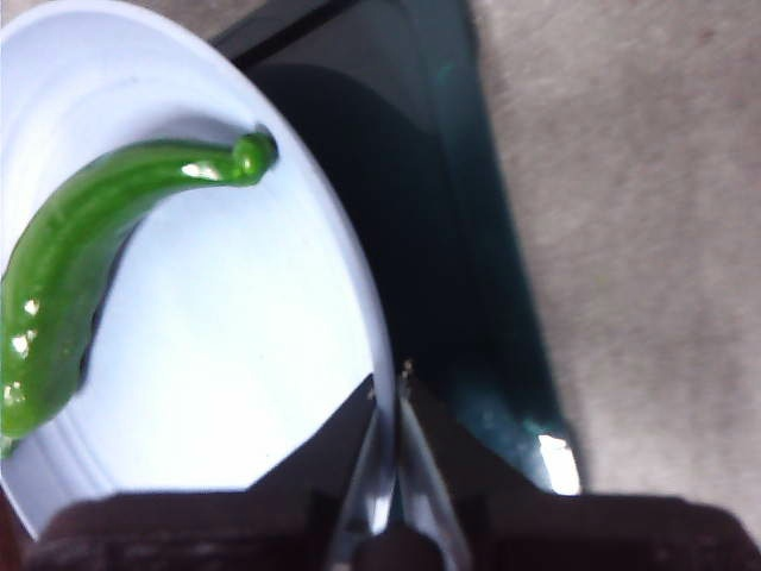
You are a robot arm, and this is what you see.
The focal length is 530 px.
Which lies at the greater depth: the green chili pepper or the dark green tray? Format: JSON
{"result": "green chili pepper"}
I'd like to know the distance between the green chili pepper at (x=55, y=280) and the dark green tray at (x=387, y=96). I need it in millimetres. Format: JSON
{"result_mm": 123}
